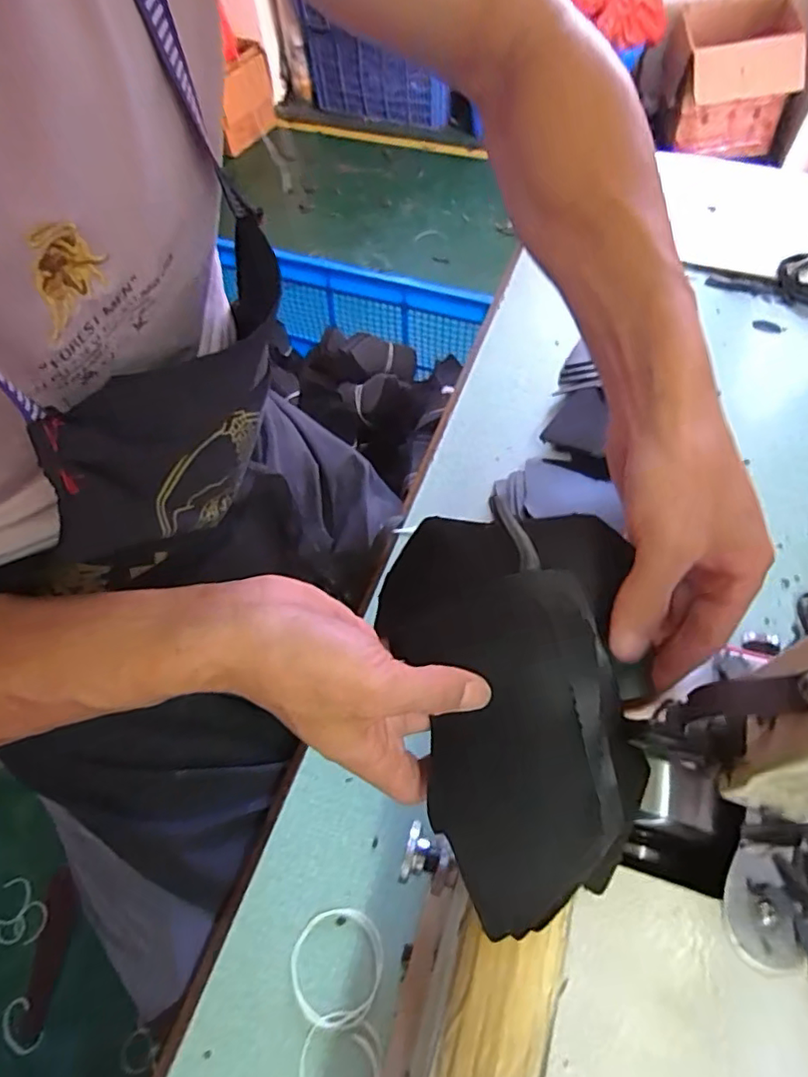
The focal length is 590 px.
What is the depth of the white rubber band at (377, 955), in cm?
36.4
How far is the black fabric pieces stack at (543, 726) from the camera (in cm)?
28.4
